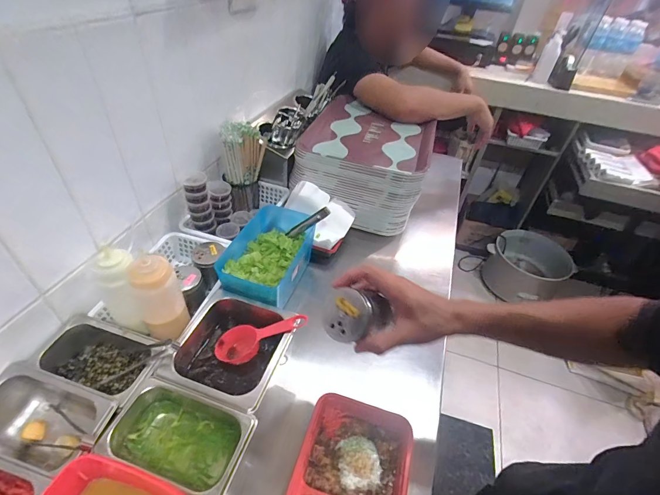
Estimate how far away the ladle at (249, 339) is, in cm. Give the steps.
Opposite edges: (225, 362), (298, 314)
Physical span ≈ 14.6 cm
Apparent span = √((298 − 225)² + (362 − 314)²) = 87 px
Focal length ≈ 340 px
Depth = focal length × physical span / apparent span = 340 × 14.6 / 87 = 57.1 cm
